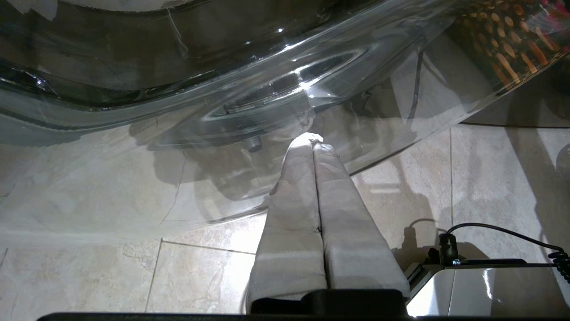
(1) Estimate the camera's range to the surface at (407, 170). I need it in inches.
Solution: 30.1 in
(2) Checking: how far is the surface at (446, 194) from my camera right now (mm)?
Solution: 747 mm
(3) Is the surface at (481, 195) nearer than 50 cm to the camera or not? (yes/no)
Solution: no
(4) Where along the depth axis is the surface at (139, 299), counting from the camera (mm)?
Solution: 671 mm
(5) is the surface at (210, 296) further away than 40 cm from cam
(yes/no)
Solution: yes
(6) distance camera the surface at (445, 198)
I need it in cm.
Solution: 74.6 cm
